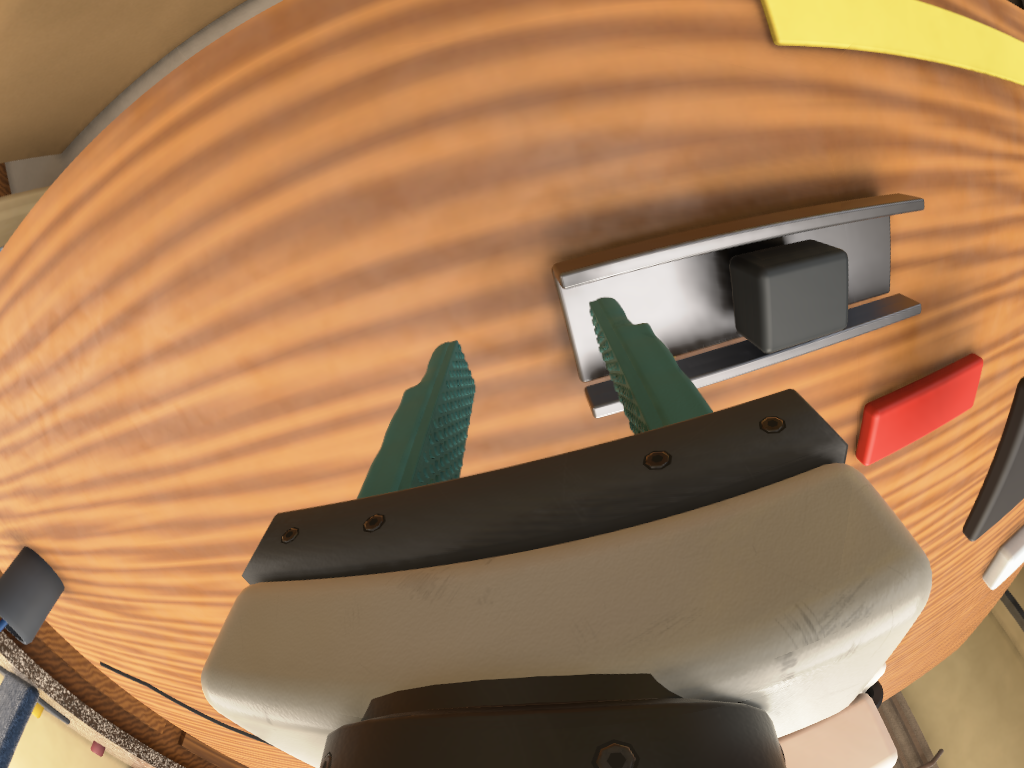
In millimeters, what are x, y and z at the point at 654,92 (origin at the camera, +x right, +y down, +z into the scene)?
(74, -151, 186)

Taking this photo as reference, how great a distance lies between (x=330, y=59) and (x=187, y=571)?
18.39 inches

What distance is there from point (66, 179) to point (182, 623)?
20.24 inches

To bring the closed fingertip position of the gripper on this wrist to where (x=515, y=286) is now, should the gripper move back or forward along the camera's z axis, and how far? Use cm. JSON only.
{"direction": "forward", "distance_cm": 4.8}

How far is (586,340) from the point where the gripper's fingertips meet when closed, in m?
0.06

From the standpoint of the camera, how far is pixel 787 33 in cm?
15.7

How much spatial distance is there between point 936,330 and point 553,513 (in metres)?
0.41

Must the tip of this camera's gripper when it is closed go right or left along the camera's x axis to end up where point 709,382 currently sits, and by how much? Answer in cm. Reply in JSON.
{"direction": "right", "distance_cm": 9.5}

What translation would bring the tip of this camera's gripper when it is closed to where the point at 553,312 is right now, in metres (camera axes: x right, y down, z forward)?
(0.015, -0.023, 0.055)

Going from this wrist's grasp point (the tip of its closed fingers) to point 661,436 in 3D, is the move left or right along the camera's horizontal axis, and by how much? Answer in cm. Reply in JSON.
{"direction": "right", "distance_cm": 1.8}

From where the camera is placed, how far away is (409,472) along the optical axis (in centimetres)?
10.6

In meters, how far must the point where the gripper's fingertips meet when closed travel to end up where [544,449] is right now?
0.11

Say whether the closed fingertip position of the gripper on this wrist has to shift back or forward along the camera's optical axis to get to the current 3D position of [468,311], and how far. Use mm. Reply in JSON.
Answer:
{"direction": "forward", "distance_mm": 53}

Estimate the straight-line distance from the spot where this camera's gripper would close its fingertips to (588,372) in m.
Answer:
0.07

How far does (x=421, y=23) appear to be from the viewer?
0.17 m

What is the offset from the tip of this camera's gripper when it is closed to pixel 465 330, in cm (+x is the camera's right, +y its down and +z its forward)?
(-3.3, -1.4, 5.8)

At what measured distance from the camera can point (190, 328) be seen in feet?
0.76

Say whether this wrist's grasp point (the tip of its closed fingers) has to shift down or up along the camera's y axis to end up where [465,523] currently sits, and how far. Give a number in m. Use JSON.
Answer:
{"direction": "down", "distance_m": 0.038}

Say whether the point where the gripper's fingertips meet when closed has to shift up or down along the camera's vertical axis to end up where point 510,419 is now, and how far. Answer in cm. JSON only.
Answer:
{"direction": "down", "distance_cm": 3.8}

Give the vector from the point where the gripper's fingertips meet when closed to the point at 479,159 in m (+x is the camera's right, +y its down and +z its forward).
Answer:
(-0.024, -0.096, 0.016)
